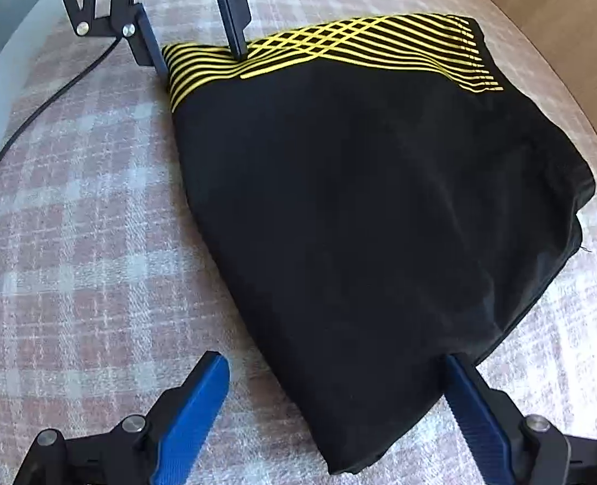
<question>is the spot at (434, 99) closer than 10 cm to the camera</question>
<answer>no</answer>
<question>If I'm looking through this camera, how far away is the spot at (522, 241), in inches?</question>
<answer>5.7 in or so.</answer>
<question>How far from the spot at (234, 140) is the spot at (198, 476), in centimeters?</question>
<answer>I'd say 14.3 cm.</answer>
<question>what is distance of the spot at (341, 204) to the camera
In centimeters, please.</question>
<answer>Depth: 14.0 cm.</answer>
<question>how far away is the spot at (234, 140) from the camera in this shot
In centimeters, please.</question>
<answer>The depth is 14.8 cm.</answer>
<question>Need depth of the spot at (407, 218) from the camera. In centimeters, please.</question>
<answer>13.8 cm from the camera.</answer>
